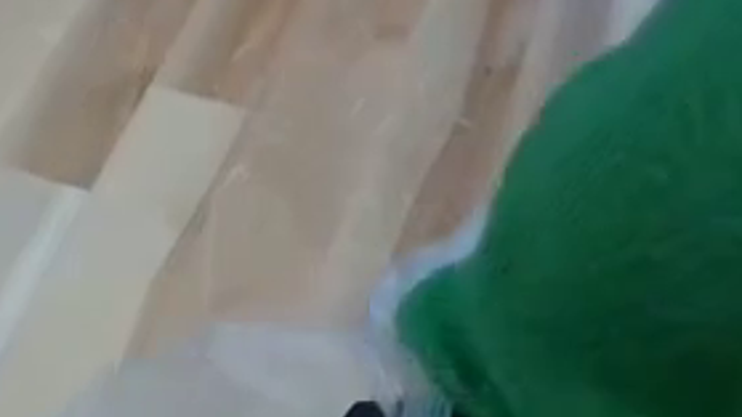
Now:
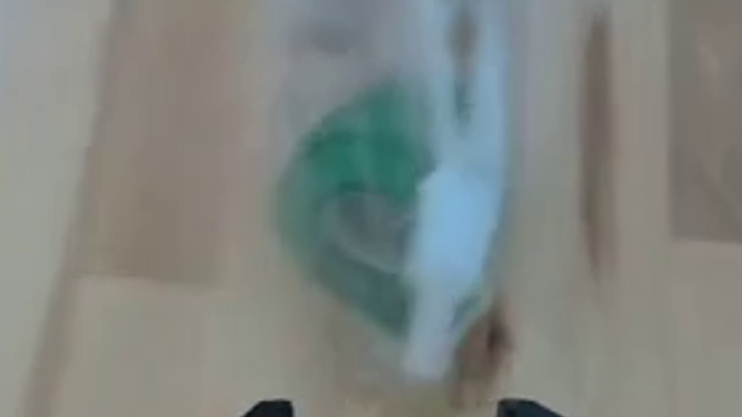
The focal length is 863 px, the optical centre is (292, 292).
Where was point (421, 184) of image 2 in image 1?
out of view
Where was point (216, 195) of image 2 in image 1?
out of view
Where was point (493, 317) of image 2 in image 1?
out of view
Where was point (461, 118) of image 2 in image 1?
out of view
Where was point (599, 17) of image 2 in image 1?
hidden
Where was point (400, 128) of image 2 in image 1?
out of view
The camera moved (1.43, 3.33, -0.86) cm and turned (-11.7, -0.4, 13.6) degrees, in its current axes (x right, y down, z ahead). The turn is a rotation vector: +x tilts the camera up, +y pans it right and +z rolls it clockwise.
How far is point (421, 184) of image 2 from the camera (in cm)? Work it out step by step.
Match in image 1: out of view, so can't triangulate
Depth by eye ≈ 26.7 cm
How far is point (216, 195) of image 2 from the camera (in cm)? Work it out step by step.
Match in image 1: out of view, so can't triangulate
Depth by eye ≈ 27.2 cm
